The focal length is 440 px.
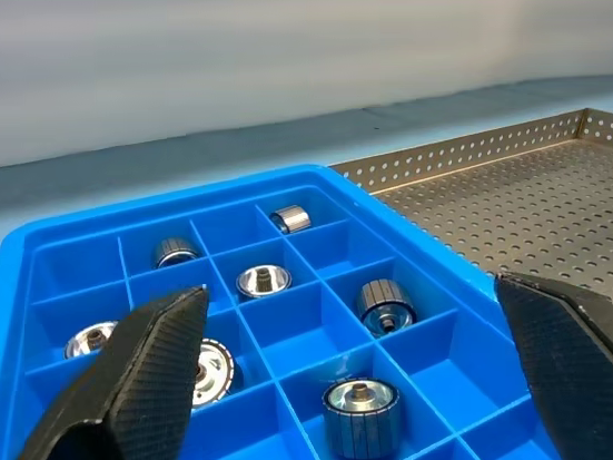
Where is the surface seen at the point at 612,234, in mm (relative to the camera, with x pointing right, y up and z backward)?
(251, -4, -355)

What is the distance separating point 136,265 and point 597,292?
0.316 m

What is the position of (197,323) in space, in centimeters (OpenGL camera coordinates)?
(-2.4, -2.1, -9.7)

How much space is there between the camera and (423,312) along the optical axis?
24.8cm

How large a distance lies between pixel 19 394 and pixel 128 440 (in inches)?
6.17

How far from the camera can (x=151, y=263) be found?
0.298 meters

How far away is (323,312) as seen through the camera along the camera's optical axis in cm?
25.6

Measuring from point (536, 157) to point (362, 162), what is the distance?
232mm

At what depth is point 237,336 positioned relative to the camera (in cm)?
23.3

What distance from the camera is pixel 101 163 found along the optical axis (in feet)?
1.758

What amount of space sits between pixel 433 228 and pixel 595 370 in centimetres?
31.3

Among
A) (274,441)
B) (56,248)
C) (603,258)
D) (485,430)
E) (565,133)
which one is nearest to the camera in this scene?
(485,430)

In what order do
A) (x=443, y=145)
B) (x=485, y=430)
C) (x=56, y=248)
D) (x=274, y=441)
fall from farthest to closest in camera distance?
(x=443, y=145) → (x=56, y=248) → (x=274, y=441) → (x=485, y=430)

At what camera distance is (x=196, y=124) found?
0.611 meters

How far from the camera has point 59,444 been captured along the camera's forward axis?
0.057 meters

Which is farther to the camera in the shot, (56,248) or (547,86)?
(547,86)

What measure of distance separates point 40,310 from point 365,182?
0.297m

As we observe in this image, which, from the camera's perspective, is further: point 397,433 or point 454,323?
point 454,323

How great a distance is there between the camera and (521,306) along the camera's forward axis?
3.68 inches

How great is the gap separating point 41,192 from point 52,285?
23.7 cm

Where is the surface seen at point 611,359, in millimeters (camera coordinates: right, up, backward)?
(46, -19, -65)

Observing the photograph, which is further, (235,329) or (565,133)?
(565,133)

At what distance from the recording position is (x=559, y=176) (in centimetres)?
45.9
